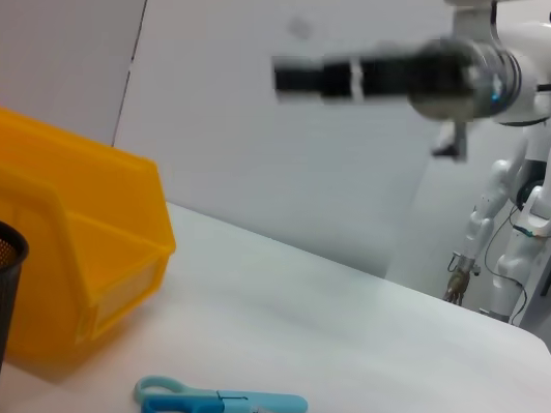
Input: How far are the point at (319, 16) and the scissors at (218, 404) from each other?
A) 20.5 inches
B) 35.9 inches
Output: A
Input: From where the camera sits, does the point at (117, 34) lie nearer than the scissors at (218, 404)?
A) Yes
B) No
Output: B
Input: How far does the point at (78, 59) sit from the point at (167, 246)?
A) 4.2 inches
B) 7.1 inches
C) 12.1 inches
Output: C
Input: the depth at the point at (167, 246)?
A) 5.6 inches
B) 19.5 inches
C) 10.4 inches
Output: B
